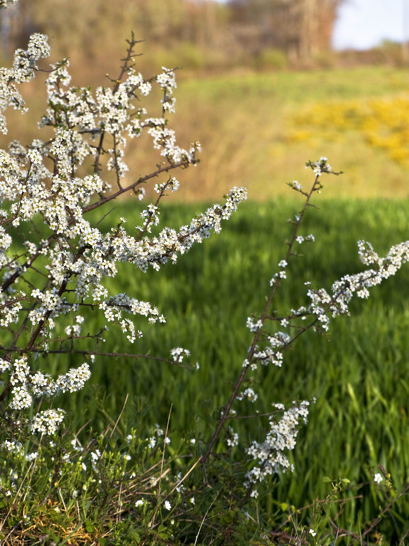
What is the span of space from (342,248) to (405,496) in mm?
4234

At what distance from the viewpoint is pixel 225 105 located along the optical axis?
18.9 m

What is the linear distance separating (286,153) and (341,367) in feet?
85.7

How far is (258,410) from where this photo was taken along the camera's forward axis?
3096 mm

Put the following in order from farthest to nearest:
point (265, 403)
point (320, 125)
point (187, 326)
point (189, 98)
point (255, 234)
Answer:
point (320, 125) → point (189, 98) → point (255, 234) → point (187, 326) → point (265, 403)

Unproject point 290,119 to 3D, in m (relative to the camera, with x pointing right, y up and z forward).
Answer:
(5.92, 10.63, 33.84)

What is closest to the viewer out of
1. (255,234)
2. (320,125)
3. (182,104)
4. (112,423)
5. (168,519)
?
(168,519)

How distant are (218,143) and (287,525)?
14.4 m

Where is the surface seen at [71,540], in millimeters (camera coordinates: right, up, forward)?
(-489, -985, 1807)

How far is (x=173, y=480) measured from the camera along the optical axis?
232cm

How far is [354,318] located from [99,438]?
2803 mm

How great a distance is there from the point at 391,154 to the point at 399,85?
1399 centimetres

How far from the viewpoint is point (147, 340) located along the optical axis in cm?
396

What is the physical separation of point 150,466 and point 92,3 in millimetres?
33821

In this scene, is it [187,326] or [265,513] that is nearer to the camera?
[265,513]

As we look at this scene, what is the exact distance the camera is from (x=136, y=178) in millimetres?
15406

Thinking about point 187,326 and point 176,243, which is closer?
point 176,243

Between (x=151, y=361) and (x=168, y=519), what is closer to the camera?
(x=168, y=519)

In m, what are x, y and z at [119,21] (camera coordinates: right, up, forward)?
(-5.32, 15.81, 30.83)

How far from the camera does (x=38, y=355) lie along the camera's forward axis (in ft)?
5.95

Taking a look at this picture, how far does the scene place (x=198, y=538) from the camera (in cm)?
194

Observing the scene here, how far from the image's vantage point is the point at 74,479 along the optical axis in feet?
6.33

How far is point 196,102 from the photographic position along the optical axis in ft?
56.9
